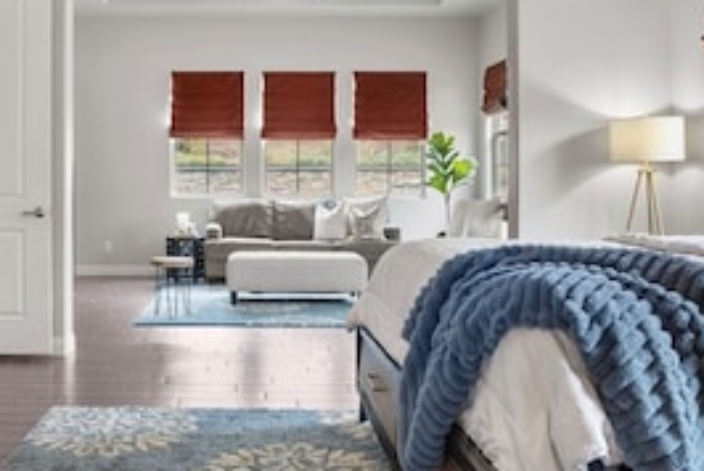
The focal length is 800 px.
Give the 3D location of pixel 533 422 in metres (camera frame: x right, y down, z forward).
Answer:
(0.34, 0.36, 1.63)

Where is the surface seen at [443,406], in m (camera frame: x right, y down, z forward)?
(0.19, 0.38, 1.85)

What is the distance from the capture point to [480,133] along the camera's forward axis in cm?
896

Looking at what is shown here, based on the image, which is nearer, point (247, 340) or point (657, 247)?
point (657, 247)

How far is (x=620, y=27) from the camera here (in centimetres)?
506

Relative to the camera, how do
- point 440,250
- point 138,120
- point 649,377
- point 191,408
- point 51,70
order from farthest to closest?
point 138,120, point 51,70, point 191,408, point 440,250, point 649,377

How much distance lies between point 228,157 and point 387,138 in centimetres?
178

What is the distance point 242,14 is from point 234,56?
1.54ft

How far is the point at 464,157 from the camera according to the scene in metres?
8.92

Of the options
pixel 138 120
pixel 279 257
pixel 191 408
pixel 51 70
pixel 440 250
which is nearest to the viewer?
pixel 440 250

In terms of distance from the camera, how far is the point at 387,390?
2.66m

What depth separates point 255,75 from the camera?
872 cm

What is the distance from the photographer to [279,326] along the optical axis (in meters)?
5.61

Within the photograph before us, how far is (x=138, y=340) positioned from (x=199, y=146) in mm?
4036

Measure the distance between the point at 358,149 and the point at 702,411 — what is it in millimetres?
7493

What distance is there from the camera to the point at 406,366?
2.16m

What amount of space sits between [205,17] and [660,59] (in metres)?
5.06

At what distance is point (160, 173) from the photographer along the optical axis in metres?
8.63

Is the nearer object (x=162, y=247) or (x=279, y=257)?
(x=279, y=257)

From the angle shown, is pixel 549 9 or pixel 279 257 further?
pixel 279 257

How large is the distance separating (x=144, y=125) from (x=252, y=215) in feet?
5.44

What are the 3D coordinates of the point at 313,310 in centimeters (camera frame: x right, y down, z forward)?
(-34, 58, 633)

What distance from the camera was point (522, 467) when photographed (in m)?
1.62
